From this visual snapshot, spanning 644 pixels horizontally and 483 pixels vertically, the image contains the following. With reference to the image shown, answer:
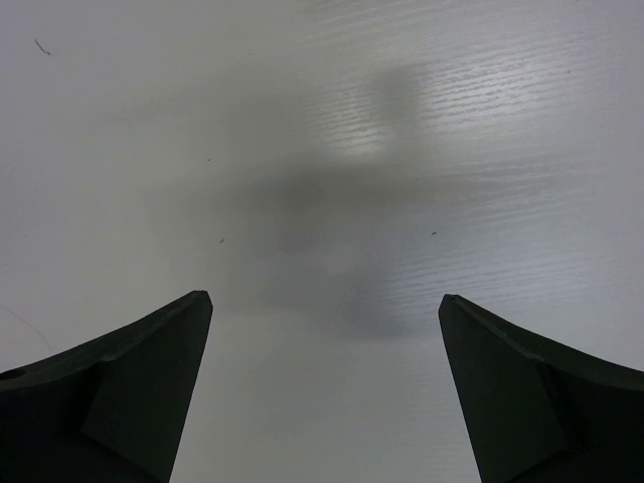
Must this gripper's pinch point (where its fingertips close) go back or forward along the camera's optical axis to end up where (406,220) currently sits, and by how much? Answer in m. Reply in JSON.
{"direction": "forward", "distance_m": 0.069}

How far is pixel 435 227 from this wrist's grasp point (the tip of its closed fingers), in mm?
97

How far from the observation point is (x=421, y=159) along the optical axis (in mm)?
207

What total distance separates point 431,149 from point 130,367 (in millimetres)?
170

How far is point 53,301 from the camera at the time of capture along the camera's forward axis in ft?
0.901

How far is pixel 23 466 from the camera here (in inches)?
2.44

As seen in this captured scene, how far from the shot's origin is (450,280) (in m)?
0.225

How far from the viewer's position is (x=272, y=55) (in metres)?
0.202

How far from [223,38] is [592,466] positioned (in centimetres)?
22.2

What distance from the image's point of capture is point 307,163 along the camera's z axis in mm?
217

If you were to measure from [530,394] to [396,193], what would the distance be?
14.5 cm

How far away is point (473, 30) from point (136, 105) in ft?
0.595

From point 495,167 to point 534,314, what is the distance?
0.088m

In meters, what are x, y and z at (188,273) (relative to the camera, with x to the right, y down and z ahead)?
(-0.089, 0.017, 0.250)

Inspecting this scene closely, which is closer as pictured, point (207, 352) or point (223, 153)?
point (223, 153)

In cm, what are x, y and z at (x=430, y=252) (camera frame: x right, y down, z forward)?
(5.6, 0.3, 22.2)

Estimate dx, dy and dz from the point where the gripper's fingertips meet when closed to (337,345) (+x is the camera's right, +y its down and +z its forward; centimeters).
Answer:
(0.8, 4.1, 10.2)

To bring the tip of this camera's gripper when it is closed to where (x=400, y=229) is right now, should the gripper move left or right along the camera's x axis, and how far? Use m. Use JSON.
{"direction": "right", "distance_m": 0.043}

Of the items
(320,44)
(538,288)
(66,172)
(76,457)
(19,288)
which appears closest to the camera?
(76,457)

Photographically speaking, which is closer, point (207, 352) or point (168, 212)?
point (168, 212)

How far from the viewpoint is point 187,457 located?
30.3 cm

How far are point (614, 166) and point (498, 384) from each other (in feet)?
0.513

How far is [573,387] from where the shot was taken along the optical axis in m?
0.068

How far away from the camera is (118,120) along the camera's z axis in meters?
0.225

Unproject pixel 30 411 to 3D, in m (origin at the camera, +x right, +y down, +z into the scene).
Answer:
(-0.046, 0.025, 0.060)

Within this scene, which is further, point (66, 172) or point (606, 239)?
point (66, 172)

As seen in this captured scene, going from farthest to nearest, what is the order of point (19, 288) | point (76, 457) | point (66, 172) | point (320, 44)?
point (19, 288) → point (66, 172) → point (320, 44) → point (76, 457)
